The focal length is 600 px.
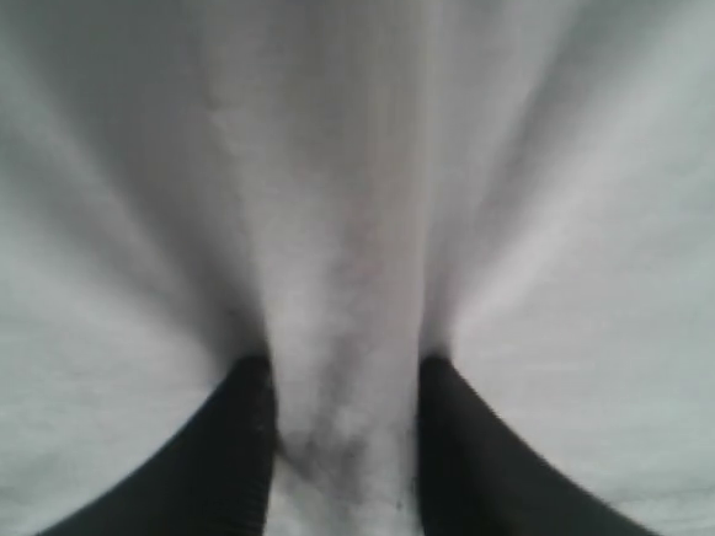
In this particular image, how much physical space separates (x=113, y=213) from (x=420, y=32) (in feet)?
0.191

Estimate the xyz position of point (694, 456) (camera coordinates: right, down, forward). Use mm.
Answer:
(69, 39, 130)

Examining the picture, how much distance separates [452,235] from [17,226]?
74mm

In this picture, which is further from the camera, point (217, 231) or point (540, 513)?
point (217, 231)

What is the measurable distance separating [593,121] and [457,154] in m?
0.022

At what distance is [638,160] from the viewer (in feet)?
0.329

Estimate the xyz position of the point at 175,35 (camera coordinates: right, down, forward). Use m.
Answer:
(-0.027, -0.034, 0.087)

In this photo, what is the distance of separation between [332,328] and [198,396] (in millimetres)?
34

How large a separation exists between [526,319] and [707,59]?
0.051 metres

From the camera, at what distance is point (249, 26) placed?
83mm

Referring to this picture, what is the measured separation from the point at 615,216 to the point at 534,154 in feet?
0.062

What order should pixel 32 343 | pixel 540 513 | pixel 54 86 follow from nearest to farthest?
pixel 540 513
pixel 54 86
pixel 32 343

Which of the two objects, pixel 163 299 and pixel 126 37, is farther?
pixel 163 299

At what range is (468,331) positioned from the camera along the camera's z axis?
11.5 centimetres

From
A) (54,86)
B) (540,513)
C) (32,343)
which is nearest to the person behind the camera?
(540,513)

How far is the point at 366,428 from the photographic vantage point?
0.115 meters

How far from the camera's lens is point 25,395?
4.66 inches

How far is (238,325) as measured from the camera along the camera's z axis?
0.109m

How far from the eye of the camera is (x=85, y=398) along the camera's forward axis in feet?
0.390

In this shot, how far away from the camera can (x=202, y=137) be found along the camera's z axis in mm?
95

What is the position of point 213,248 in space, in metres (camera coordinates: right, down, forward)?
(-0.025, -0.003, 0.103)

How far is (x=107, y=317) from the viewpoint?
0.364ft

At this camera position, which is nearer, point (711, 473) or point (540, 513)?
point (540, 513)
